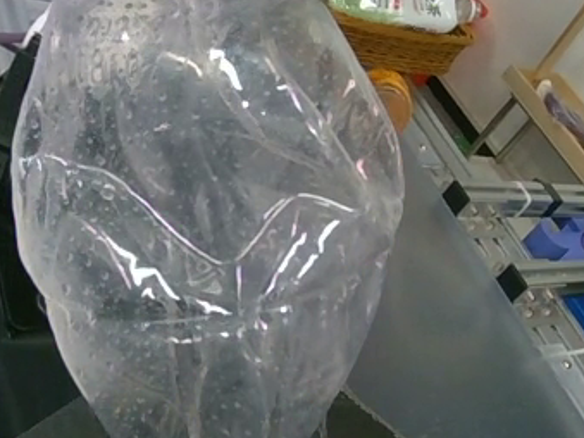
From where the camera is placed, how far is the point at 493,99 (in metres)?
2.64

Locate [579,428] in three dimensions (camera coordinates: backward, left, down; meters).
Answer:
(-0.679, -0.262, 0.191)

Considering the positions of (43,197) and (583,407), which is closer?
(43,197)

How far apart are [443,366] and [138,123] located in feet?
1.99

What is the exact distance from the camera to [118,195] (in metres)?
0.08

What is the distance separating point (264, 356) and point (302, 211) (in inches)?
0.66

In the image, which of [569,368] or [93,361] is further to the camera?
[569,368]

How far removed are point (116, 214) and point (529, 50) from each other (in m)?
2.60

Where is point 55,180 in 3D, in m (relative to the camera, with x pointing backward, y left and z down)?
(-0.083, 0.027, -0.004)

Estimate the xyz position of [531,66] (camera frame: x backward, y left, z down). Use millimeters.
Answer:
(-2464, -768, -488)

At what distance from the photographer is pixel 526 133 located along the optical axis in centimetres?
247.8

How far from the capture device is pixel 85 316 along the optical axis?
82 mm

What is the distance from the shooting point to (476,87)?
2.69 metres

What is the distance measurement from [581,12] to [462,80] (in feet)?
1.73

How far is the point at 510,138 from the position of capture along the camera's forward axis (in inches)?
100.00

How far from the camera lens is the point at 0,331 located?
0.47m

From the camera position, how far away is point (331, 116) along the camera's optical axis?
3.46 inches

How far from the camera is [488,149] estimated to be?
8.664 ft

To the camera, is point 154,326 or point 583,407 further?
point 583,407

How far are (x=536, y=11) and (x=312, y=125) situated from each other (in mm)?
2582

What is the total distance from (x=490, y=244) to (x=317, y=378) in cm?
75.9
